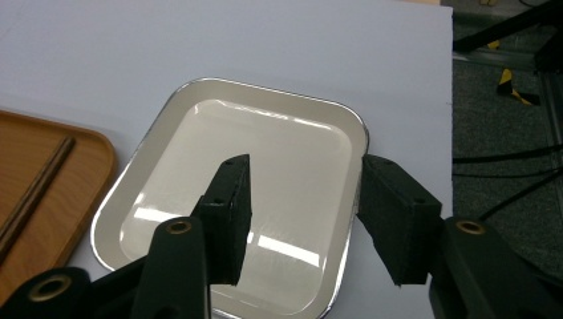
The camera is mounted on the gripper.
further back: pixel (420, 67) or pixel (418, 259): pixel (420, 67)
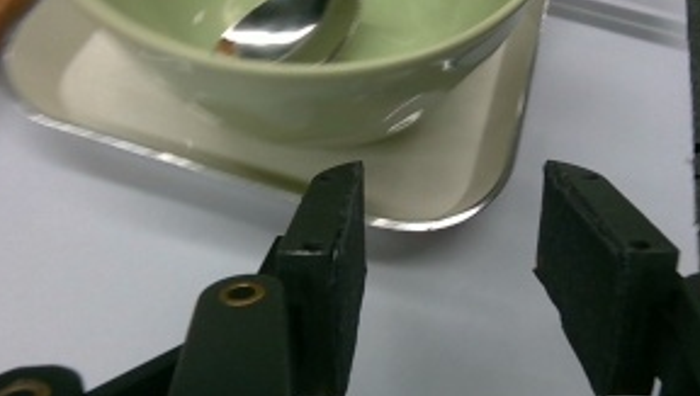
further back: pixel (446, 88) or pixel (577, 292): pixel (446, 88)
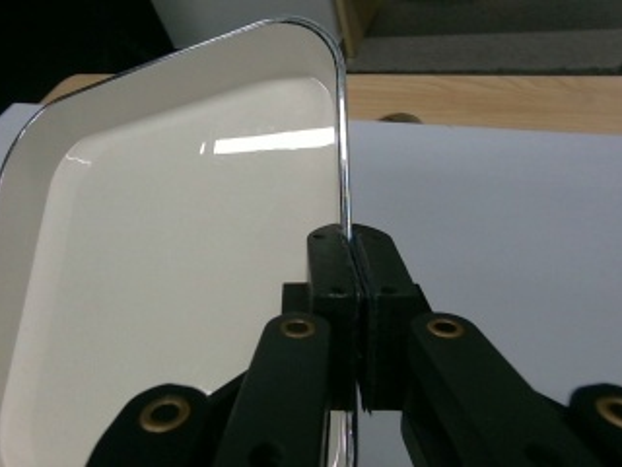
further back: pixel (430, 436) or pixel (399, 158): pixel (399, 158)
